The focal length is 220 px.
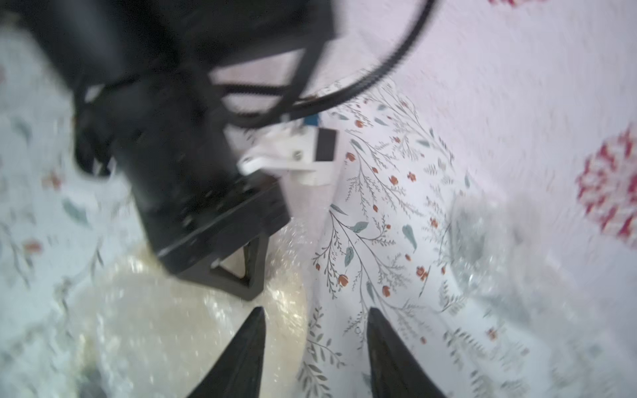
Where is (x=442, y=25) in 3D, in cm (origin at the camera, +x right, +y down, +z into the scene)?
(23.5, -29.4, 41.3)

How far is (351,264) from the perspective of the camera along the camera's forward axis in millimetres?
251

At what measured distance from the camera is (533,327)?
287 mm

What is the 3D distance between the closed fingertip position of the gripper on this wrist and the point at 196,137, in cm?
9.6

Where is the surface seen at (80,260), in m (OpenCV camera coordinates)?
(-0.191, 0.049, 0.180)

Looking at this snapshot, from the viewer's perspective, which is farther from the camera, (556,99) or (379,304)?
(556,99)

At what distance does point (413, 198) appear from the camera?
0.329 meters

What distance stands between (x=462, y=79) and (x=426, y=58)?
0.085 meters

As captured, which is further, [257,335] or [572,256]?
[572,256]

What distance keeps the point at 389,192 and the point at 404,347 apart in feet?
0.867

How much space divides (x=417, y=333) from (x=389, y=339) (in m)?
0.205

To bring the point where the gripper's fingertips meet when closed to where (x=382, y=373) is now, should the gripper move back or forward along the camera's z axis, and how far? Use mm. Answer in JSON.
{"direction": "back", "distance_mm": 18}

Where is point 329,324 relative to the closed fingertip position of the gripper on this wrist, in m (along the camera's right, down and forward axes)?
(0.013, 0.066, 0.120)

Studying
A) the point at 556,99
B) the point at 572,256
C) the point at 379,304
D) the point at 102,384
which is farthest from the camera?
the point at 572,256

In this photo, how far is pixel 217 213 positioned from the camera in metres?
0.111

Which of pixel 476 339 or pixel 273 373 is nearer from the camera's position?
pixel 273 373

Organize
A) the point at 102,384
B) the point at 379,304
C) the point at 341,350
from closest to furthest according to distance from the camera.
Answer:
the point at 102,384, the point at 341,350, the point at 379,304

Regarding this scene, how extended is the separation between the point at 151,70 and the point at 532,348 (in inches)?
17.33

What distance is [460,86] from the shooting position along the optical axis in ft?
1.382

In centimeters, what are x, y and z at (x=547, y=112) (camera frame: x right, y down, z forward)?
(35.8, -11.9, 34.3)

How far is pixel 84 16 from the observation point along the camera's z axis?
0.257 ft

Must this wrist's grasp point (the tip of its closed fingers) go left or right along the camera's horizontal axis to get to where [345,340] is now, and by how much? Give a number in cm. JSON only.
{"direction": "right", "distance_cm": 2.8}

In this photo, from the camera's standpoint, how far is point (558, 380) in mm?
263

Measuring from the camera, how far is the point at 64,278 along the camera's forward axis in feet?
0.564

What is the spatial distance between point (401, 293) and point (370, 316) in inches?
7.26

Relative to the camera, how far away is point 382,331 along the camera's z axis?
7.8 cm

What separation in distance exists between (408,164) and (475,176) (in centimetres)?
14.8
